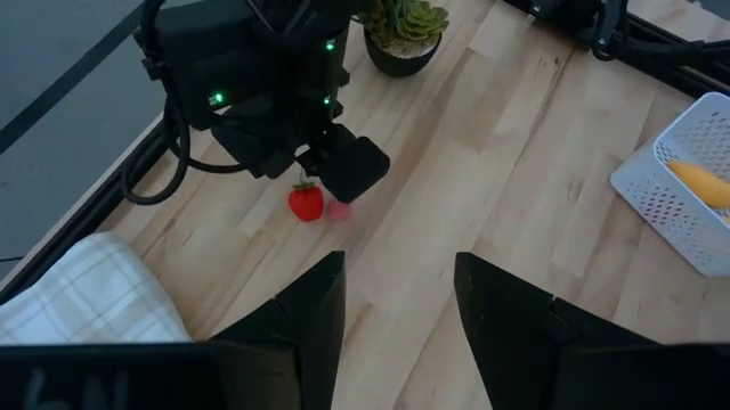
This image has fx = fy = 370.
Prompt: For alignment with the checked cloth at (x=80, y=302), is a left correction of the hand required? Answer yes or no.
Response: yes

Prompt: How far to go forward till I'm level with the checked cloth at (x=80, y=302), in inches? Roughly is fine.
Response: 8

